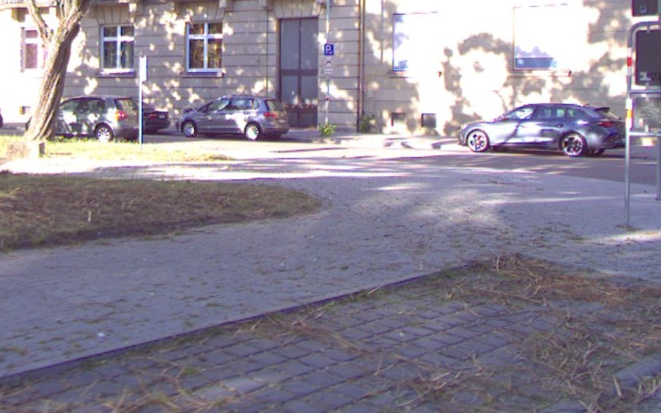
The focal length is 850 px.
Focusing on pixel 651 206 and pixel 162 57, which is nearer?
pixel 651 206

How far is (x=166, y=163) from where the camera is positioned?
1475cm

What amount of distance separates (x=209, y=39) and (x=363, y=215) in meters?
28.7

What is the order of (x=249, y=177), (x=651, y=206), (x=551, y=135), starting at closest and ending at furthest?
(x=651, y=206), (x=249, y=177), (x=551, y=135)

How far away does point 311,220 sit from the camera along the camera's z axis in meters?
9.37

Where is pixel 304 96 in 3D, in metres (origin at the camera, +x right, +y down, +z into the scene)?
(-1.10, -4.29, 35.10)

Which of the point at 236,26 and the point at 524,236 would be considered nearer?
the point at 524,236

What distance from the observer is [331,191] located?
11.7 m

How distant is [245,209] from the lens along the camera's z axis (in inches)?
374

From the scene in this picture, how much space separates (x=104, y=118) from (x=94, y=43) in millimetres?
13855

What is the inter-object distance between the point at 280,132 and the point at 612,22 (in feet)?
37.6

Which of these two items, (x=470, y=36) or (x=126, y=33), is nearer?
(x=470, y=36)

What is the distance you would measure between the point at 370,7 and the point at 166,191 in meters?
24.8

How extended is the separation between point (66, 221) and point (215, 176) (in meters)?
4.99

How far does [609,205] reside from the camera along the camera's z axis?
11.1m

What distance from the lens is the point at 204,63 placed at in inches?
1438

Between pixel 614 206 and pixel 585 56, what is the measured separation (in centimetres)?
1928

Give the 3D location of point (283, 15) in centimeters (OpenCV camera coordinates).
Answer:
(-190, -756, 3500)

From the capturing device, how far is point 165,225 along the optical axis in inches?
335

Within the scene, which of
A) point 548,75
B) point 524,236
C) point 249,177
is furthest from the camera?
point 548,75

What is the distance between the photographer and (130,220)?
27.2 feet

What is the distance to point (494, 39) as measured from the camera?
31236 millimetres

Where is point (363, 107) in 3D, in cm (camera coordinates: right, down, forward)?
(122, -368, 3376)
